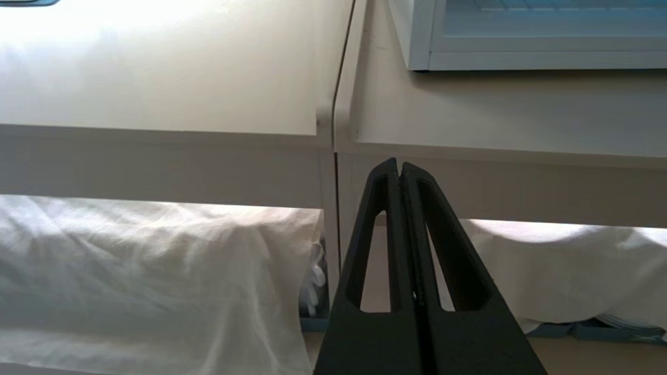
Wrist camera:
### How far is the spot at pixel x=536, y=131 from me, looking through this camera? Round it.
Looks like 42 cm.

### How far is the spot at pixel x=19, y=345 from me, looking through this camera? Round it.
Looks like 82 cm.

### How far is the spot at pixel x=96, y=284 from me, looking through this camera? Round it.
Looks like 79 cm.

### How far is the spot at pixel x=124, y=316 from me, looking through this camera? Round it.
Looks like 80 cm.

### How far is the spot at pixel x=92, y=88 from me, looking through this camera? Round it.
Looks like 50 cm.

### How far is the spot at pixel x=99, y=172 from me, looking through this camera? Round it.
Looks like 48 cm.

